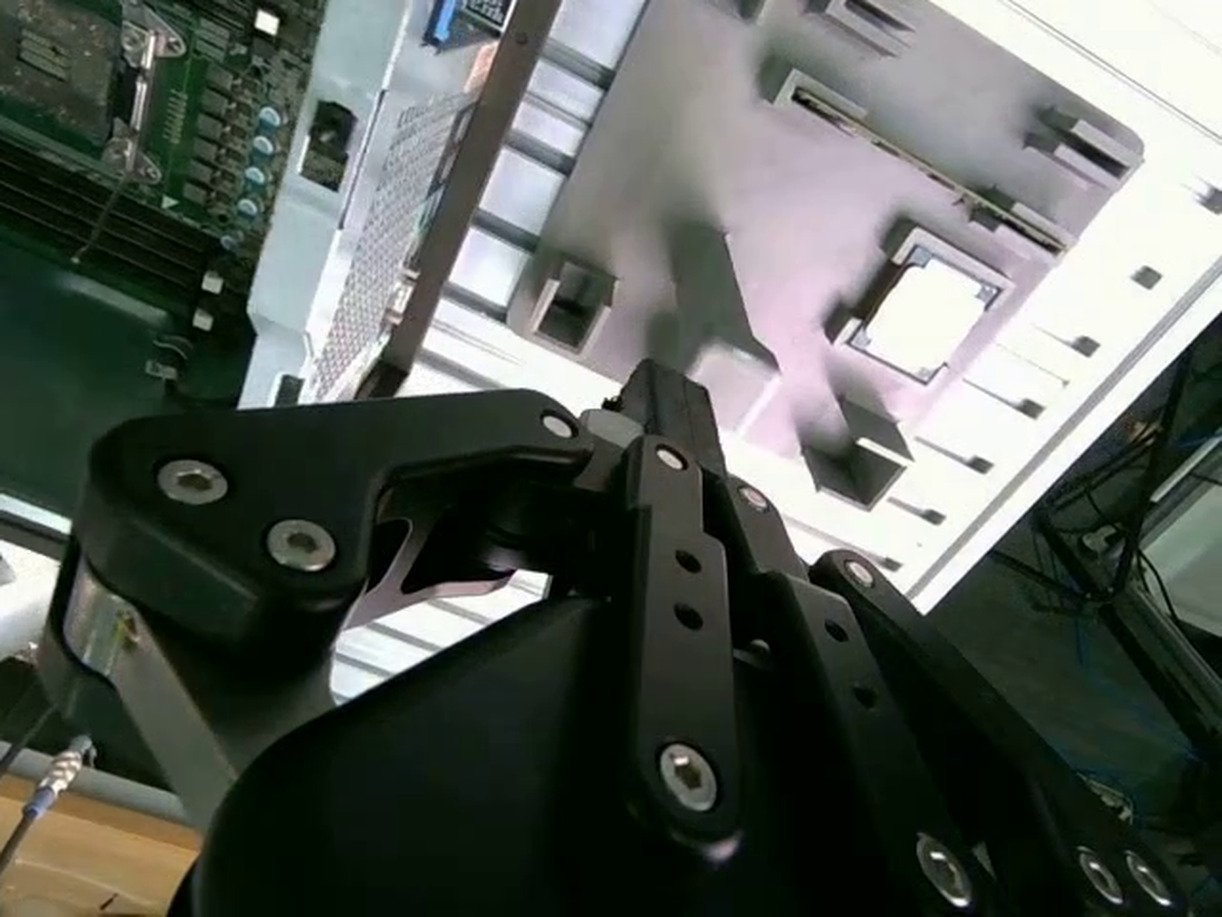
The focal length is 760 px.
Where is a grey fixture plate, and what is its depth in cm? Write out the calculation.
Position in the image: (690, 144)
Opposite edges: (601, 111), (1017, 306)
Size in the image = √((1017 − 601)² + (306 − 111)²) = 459 px
True size ≈ 21.6 cm
Distance = focal length × true size / size in the image = 760 × 21.6 / 459 = 35.8 cm
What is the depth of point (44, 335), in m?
0.316
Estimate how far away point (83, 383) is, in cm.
30.3
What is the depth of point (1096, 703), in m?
1.693
